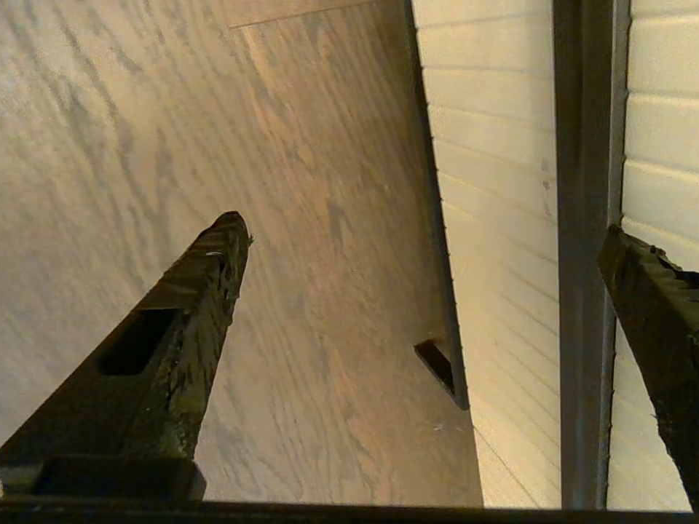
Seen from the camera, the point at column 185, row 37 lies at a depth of 0.341 m.
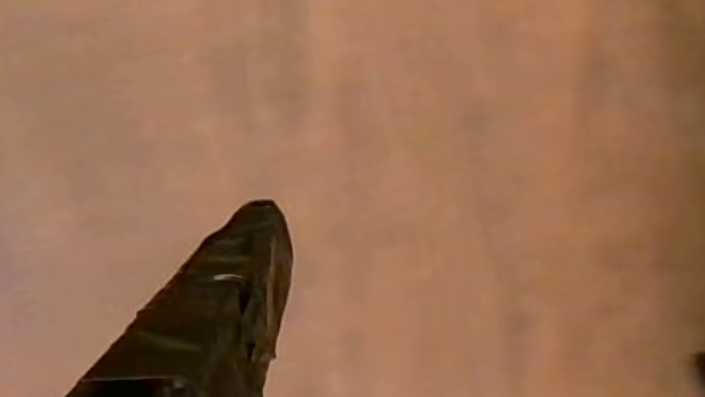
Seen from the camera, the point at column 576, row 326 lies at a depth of 0.468 m.
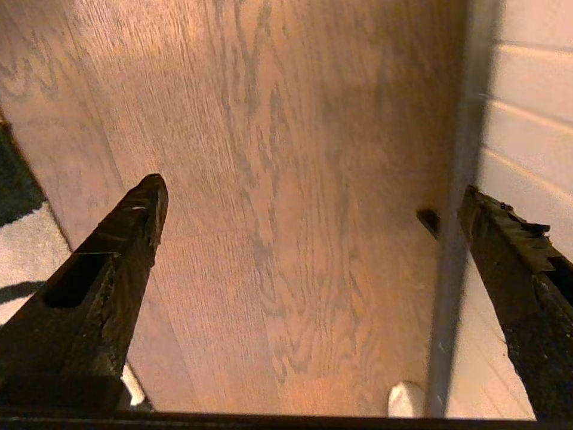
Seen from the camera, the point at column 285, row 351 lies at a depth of 0.600 m.
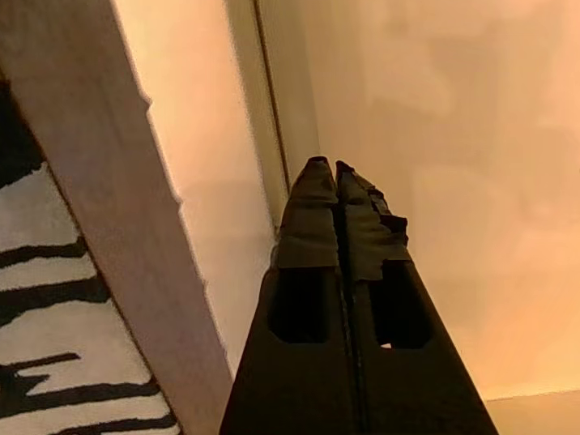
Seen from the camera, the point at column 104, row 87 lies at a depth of 0.510 m.
